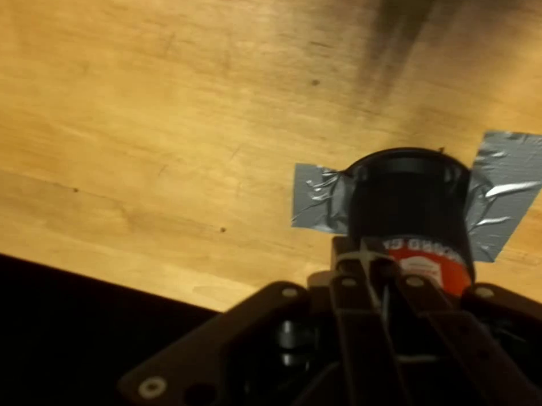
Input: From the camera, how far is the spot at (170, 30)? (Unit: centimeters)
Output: ~24.6 cm
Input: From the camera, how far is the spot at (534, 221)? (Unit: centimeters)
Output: ~29.4 cm
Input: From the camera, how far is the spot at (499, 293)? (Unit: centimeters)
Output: ~11.7 cm
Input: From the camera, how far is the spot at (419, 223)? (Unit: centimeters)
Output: ~24.4 cm
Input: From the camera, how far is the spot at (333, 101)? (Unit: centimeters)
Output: ~25.8 cm
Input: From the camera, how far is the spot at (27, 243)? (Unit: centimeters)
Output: ~45.1 cm
